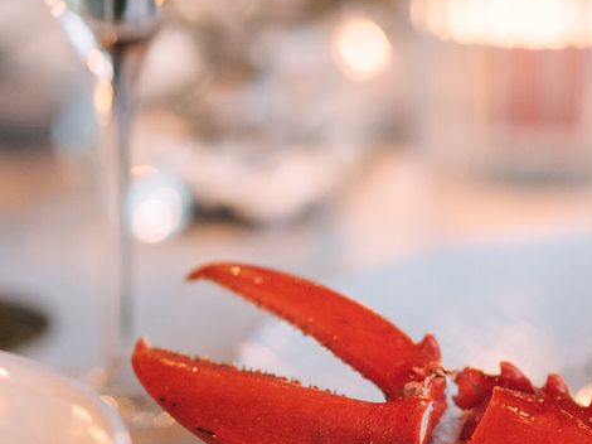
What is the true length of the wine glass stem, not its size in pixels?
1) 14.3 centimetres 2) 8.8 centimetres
2)
